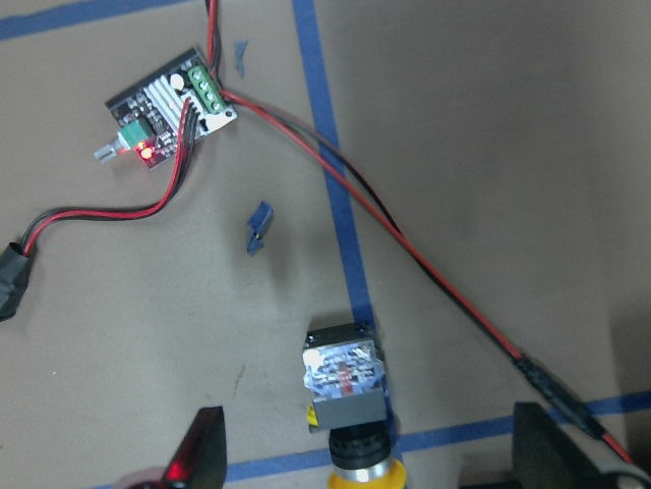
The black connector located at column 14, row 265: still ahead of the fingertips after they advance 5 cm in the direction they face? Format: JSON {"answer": true}
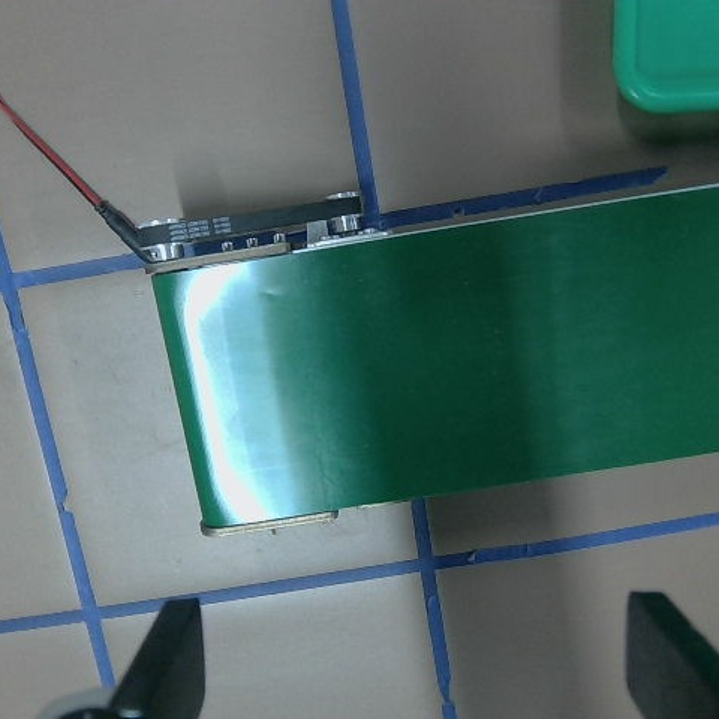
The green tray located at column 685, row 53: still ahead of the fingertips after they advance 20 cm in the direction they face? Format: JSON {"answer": true}
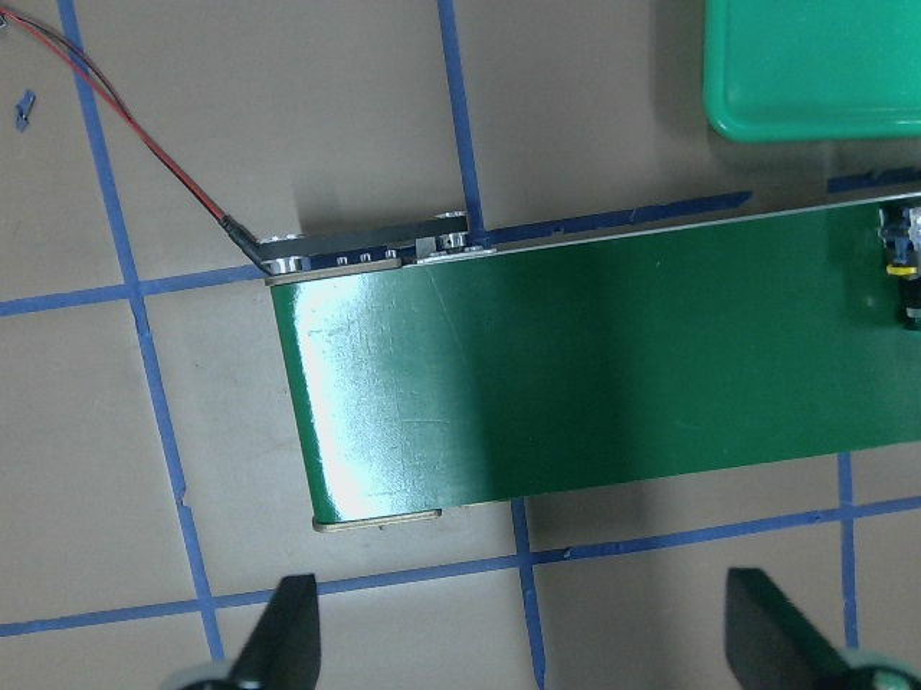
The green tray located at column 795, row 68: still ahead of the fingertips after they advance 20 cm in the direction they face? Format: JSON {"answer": true}
